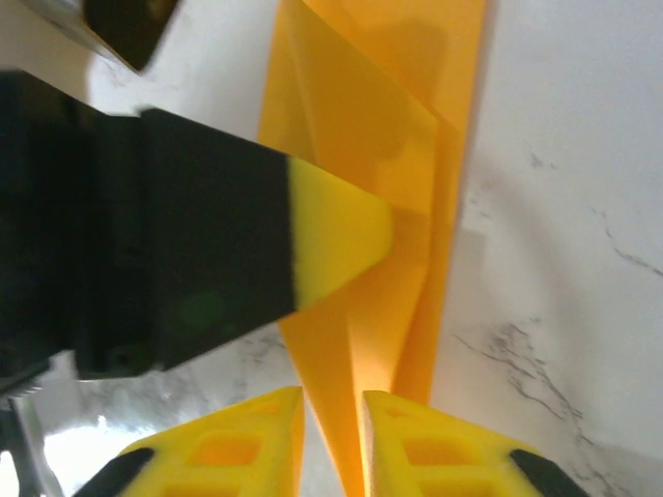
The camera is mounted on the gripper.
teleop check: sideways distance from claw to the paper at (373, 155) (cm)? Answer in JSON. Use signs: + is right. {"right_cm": 1.2}
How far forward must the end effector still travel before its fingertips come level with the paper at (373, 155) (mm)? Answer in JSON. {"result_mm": 61}
